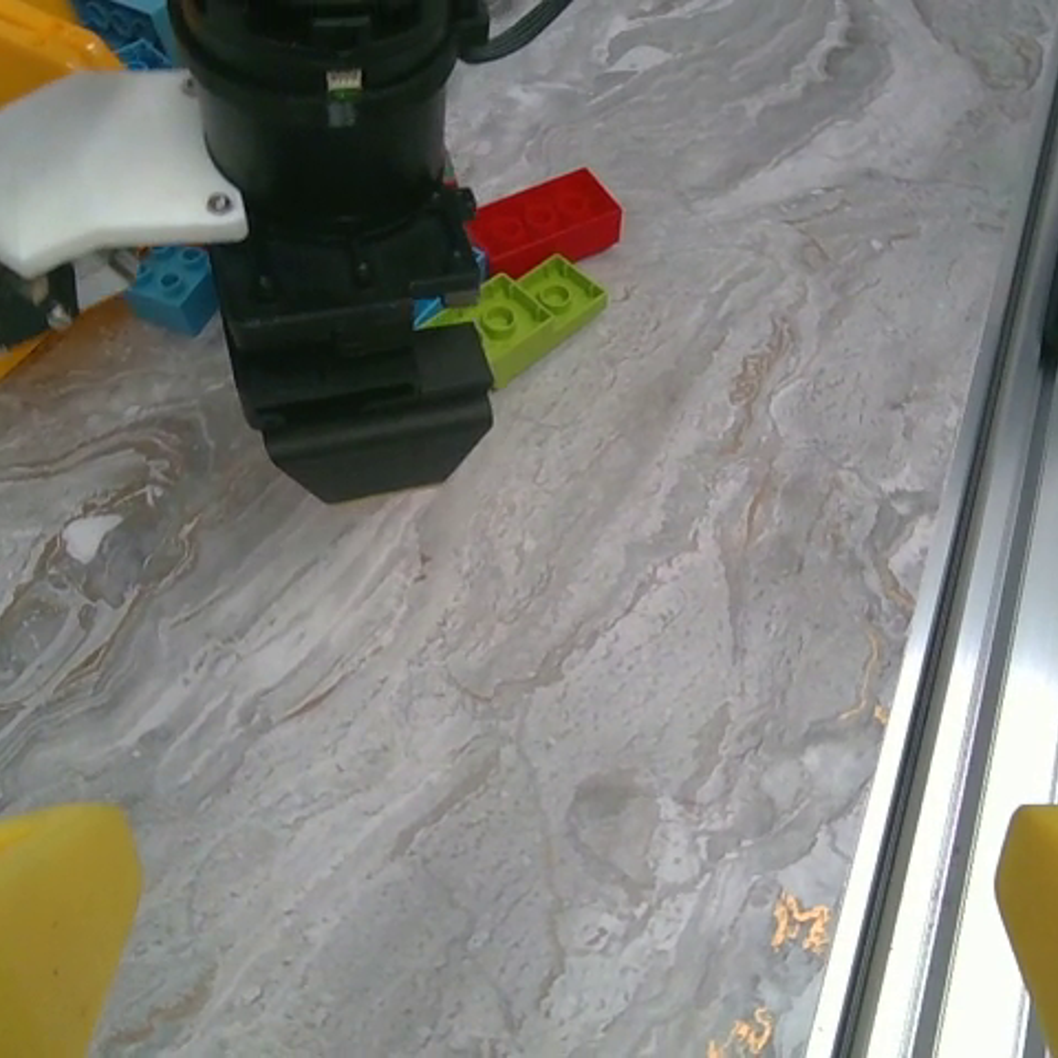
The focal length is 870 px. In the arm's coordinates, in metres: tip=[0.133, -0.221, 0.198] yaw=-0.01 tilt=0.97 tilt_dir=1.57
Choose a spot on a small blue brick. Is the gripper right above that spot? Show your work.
Small blue brick: at (173, 296)
Going straight down, the gripper lands at: (576, 967)
Error right in the image ≈ -0.163 m
Error up in the image ≈ 0.244 m
Image right, in the arm's axes = (cos(yaw), sin(yaw)) = (cos(-0.01), sin(-0.01)) = (1.000, -0.010)
Image up, in the arm's axes = (-sin(yaw), cos(yaw)) = (0.010, 1.000)
Move = error right * image right + error up * image up = -0.163 * (1.000, -0.010) + 0.244 * (0.010, 1.000) = (-0.161, 0.246) m
Target = tip + move = (0.133, -0.221) + (-0.161, 0.246) = (-0.028, 0.025) m
Distance to move = sqrt((-0.161)^2 + 0.246^2) = 0.294 m
Lined up (within 0.02 m)? 0.294 >= 0.02, so no
